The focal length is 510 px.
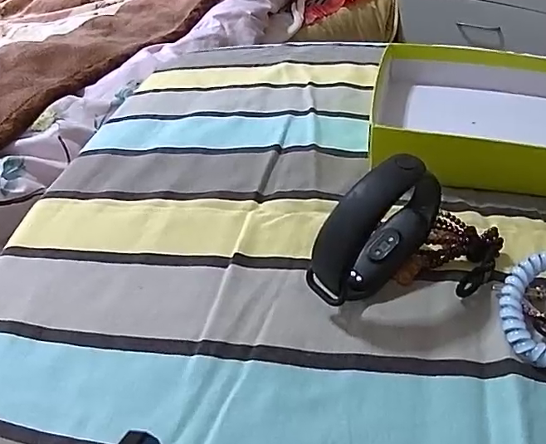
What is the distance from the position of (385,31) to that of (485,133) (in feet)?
2.914

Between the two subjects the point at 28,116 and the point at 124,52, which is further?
the point at 124,52

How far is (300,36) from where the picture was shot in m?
0.932

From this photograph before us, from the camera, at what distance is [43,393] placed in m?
0.192

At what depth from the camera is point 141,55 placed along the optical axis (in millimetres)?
663

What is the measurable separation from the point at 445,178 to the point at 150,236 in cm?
16.1

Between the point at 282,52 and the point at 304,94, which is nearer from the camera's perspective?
the point at 304,94

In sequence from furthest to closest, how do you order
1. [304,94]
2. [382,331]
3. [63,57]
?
[63,57]
[304,94]
[382,331]

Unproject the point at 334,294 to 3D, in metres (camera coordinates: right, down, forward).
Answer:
(0.024, 0.028, 0.197)

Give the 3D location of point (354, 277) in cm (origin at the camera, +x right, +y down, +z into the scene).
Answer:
(3.4, 2.3, 21.0)

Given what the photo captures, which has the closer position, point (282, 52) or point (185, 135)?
point (185, 135)

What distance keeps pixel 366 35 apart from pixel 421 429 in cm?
103.7

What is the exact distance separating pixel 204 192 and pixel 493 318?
17.3cm

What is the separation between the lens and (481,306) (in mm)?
202

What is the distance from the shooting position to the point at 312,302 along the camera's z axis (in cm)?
21.6

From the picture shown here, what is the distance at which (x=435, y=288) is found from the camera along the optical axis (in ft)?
0.700

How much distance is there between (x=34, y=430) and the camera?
17.8 cm

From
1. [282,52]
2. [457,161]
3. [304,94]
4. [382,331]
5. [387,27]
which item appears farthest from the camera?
[387,27]

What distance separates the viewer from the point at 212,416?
0.176 m

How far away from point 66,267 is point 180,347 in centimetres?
9.2

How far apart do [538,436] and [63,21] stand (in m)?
1.164

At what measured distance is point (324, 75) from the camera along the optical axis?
41.3 centimetres

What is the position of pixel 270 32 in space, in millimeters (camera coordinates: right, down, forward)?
(-14, -344, 887)
